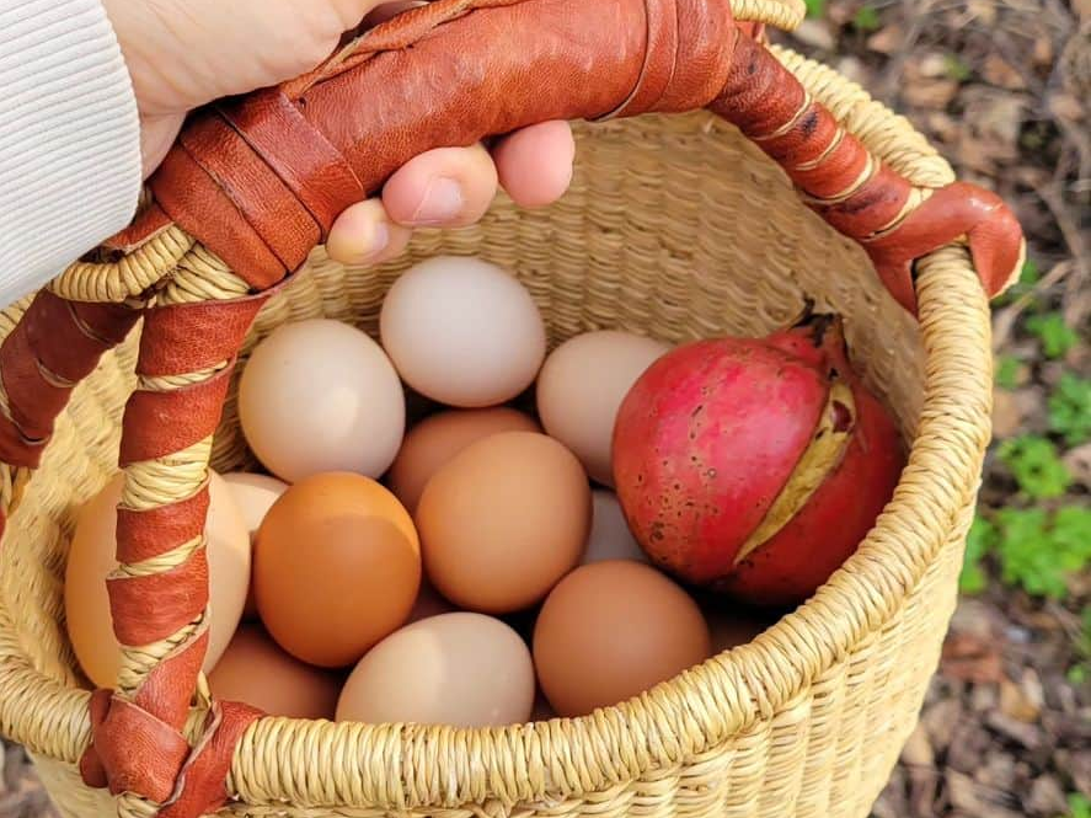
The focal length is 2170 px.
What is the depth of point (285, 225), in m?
0.461
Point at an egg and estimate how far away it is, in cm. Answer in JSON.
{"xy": [103, 561], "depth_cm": 55.7}
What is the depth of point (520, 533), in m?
0.576
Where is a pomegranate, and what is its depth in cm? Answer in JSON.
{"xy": [755, 460], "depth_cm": 55.6}
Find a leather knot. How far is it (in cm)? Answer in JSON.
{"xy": [162, 762], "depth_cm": 45.9}
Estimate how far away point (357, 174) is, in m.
0.468
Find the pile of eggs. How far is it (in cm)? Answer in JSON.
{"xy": [427, 522], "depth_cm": 58.7}
